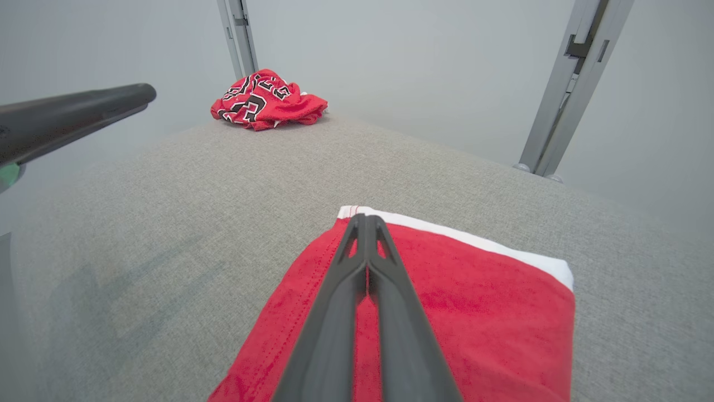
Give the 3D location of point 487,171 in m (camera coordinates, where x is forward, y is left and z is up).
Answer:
(0.355, -0.167, 0.035)

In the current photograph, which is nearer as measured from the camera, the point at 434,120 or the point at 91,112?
the point at 91,112

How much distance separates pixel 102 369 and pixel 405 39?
745 mm

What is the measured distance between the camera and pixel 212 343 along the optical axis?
0.609 feet

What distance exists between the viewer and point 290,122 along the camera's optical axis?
0.485m

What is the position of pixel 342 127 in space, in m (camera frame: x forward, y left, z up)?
(0.473, 0.025, 0.122)

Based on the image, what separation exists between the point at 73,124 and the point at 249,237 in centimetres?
15.1

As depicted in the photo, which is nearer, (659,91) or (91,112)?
(91,112)

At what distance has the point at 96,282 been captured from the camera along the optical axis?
235 millimetres

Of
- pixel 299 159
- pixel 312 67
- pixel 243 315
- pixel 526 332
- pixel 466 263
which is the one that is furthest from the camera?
pixel 312 67

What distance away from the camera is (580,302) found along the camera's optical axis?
0.193 metres

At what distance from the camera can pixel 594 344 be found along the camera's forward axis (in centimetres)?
17.0

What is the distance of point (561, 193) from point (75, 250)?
524 mm

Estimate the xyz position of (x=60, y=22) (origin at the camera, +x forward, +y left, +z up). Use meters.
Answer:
(0.623, 0.727, 0.431)

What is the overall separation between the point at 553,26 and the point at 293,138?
50.0cm

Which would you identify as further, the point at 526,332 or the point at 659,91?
the point at 659,91

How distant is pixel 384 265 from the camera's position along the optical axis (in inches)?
3.11

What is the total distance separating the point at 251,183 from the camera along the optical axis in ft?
1.066

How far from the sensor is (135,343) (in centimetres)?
19.1

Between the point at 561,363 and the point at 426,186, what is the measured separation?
211 millimetres

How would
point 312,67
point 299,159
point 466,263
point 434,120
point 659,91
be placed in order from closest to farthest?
1. point 466,263
2. point 299,159
3. point 659,91
4. point 434,120
5. point 312,67

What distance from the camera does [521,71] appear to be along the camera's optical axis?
54.1cm

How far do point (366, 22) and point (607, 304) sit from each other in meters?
0.742
